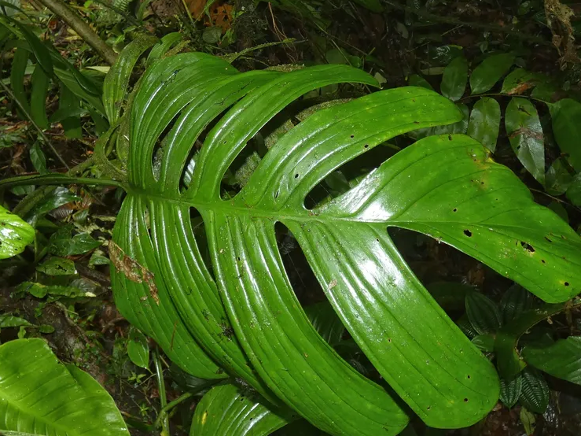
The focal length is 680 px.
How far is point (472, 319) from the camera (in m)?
0.838
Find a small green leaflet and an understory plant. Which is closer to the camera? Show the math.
Small green leaflet: pixel (526, 135), depth ≈ 89.2 cm
Understory plant: pixel (334, 238), depth ≈ 63.0 cm
Depths: 63.0 < 89.2
Closer to the camera: understory plant
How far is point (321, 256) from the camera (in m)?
0.629
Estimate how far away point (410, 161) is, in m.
0.623
